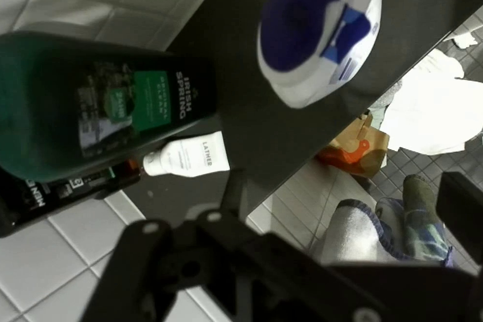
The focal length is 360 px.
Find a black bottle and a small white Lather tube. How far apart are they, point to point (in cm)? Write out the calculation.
Black bottle: at (40, 195), depth ≈ 33.3 cm
Small white Lather tube: at (190, 156), depth ≈ 42.8 cm
Gap in the image plane ≈ 12.1 cm
Depth gap = 42.8 − 33.3 = 9.5 cm
Straight-line distance = √(gap in the image plane² + depth gap²) = √(12.1² + 9.5²) = 15.4 cm
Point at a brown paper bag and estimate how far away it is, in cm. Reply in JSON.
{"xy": [361, 151], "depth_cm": 105.4}
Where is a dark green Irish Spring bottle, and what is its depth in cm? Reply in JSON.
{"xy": [98, 103], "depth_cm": 22.9}
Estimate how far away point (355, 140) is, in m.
1.062
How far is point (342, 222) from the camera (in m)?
0.579
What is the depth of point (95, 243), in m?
0.402
